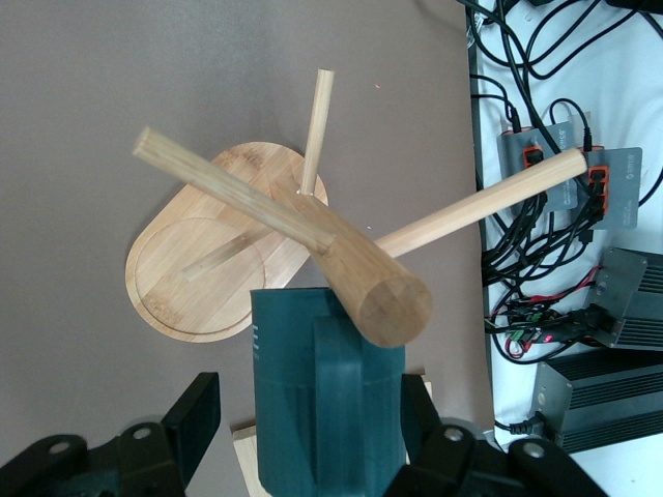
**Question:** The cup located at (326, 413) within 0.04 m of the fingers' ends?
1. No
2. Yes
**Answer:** 2. Yes

